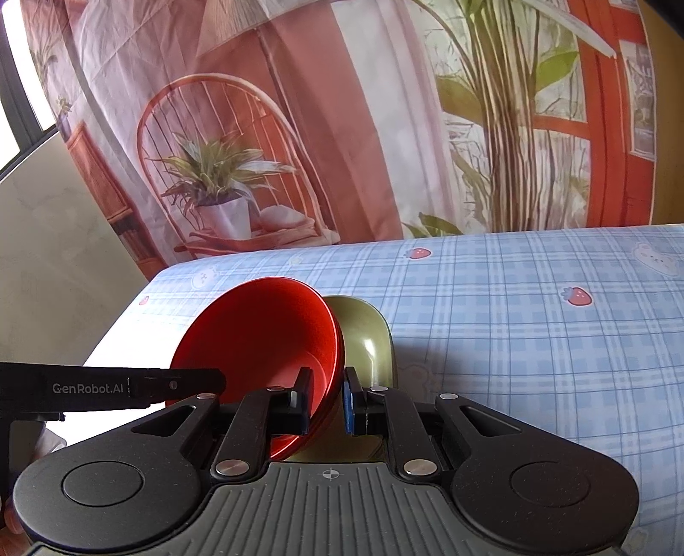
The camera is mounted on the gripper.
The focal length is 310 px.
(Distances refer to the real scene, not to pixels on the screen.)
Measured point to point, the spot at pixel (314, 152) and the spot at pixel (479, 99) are 24.8 cm apart.
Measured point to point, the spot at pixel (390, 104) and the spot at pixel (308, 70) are 12.0 cm apart.
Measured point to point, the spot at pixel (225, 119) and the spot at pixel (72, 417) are 52.3 cm apart.
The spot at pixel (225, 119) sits 44.1 cm from the camera.
